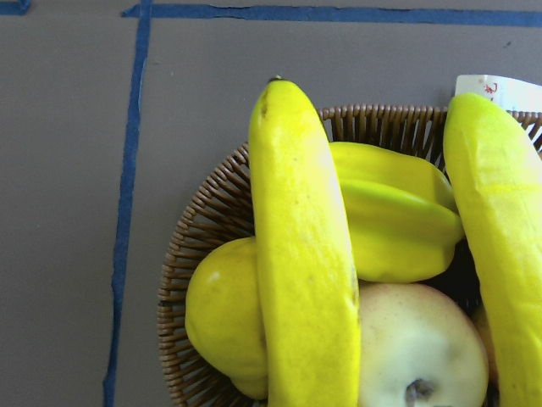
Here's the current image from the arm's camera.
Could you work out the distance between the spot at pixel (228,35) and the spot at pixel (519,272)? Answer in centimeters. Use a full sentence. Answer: The spot at pixel (228,35) and the spot at pixel (519,272) are 22.3 cm apart.
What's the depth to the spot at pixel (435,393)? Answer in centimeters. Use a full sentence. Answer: Relative to the camera, the spot at pixel (435,393) sits at a depth of 17.1 cm.
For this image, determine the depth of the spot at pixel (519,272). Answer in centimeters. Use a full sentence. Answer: In camera coordinates, the spot at pixel (519,272) has a depth of 15.3 cm.
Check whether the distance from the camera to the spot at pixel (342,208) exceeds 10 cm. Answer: Yes
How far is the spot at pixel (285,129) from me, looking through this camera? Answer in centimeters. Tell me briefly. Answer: The depth of the spot at pixel (285,129) is 15.7 cm.
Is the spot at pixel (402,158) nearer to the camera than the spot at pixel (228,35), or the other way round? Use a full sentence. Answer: Between the spot at pixel (228,35) and the spot at pixel (402,158), the one closer to the camera is the spot at pixel (402,158).
